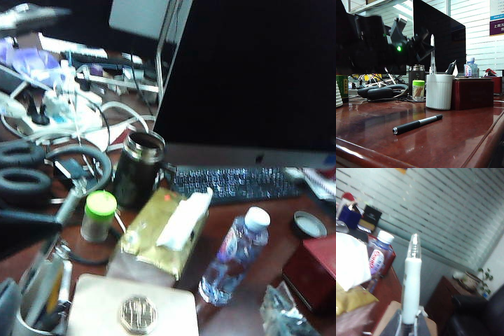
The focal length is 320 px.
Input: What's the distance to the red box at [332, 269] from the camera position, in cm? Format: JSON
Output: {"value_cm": 55.3}
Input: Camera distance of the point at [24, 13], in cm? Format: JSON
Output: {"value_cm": 64.1}
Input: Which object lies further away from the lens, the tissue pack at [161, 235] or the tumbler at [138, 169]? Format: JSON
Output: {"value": "tumbler"}
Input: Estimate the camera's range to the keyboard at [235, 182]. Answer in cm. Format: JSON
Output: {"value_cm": 87.3}
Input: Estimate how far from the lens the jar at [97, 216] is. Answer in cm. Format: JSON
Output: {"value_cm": 52.5}
